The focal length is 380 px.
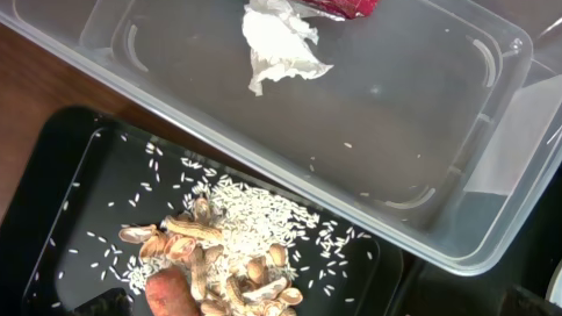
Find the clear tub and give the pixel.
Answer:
(433,138)

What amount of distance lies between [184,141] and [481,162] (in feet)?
0.76

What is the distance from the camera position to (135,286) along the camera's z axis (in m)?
0.30

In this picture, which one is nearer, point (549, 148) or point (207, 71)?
point (549, 148)

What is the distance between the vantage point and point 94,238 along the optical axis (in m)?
0.31

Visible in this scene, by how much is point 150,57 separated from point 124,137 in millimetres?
68

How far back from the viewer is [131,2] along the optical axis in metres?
0.33

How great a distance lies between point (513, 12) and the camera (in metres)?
0.27

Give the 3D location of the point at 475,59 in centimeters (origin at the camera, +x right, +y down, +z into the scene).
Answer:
(15.4, -7.8, 28.7)

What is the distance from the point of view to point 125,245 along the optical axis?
0.31 metres

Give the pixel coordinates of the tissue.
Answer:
(276, 40)

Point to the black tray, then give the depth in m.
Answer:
[50,207], 0.313 m

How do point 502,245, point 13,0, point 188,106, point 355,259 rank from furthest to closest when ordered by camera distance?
point 188,106 > point 355,259 > point 13,0 > point 502,245

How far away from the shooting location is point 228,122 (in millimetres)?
305

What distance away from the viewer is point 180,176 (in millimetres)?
310

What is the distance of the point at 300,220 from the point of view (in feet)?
0.97

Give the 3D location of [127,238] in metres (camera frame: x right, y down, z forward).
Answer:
(-0.121, 0.064, 0.309)

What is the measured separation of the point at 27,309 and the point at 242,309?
17.5 cm

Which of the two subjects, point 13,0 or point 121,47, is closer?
point 13,0

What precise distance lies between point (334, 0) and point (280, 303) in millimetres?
239
